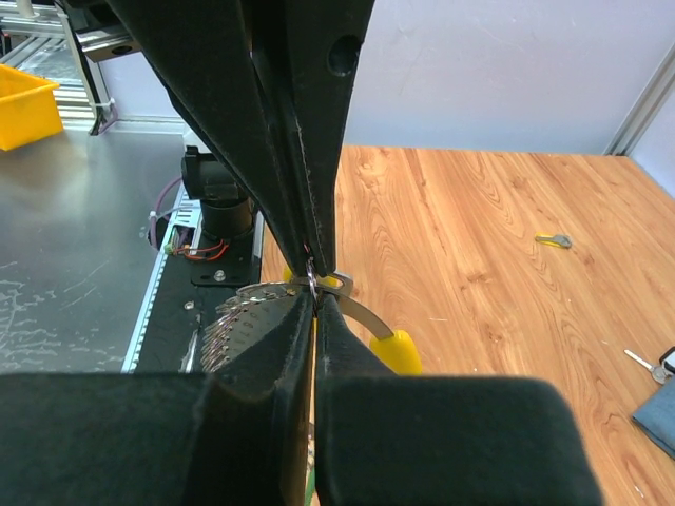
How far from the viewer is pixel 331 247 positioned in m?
0.13

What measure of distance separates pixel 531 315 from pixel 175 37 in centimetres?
52.7

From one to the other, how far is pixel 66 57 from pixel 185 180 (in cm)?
74.3

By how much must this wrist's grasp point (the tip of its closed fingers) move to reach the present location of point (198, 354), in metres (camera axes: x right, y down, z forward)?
(-0.135, 0.089, 0.277)

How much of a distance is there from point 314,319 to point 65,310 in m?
0.44

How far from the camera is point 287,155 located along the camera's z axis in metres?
0.10

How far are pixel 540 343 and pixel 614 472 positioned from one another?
141 millimetres

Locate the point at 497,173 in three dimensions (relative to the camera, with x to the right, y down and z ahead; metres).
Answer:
(0.292, -0.138, 0.732)

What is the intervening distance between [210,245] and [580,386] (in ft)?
1.53

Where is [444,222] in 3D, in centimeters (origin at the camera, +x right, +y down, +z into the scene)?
(16.6, -4.2, 62.0)

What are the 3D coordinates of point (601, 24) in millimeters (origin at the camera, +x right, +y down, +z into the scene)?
(457, -386, 694)

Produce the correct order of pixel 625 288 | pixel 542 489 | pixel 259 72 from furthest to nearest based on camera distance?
1. pixel 625 288
2. pixel 259 72
3. pixel 542 489

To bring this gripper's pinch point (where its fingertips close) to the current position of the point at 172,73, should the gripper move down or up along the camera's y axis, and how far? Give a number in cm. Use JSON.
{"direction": "up", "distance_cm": 5.2}

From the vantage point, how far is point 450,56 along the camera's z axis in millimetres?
714

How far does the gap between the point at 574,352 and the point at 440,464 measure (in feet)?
1.74

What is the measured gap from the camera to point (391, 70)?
725 mm

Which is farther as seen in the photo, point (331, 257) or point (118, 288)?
point (118, 288)

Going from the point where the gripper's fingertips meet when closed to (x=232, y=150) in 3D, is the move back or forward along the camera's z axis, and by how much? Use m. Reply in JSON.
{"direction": "back", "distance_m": 0.054}

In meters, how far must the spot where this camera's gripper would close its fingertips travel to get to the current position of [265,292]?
0.02

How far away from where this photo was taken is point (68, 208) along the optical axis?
56.7 cm

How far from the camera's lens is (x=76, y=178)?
2.021 ft

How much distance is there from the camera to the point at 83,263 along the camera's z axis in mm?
500

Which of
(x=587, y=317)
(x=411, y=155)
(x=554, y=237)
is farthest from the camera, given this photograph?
(x=411, y=155)

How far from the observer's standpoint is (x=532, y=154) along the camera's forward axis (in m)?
0.79

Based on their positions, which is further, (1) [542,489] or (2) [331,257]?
(2) [331,257]

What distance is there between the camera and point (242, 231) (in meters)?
0.54

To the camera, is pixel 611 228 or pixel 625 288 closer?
pixel 625 288
